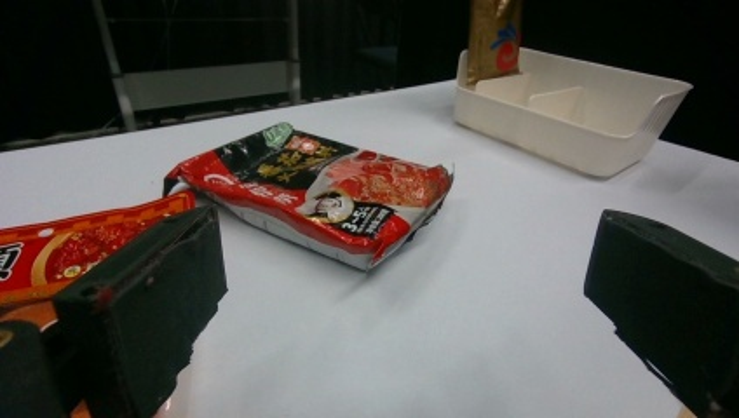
Q: Which side of the noodle pack is the midpoint between the red packet seen at (77, 237) and the noodle pack, left or right?
A: left
Q: If the red packet seen at (77, 237) shifted slightly right in the frame, would the horizontal distance between the red packet seen at (77, 237) and the noodle pack shrink?
A: yes
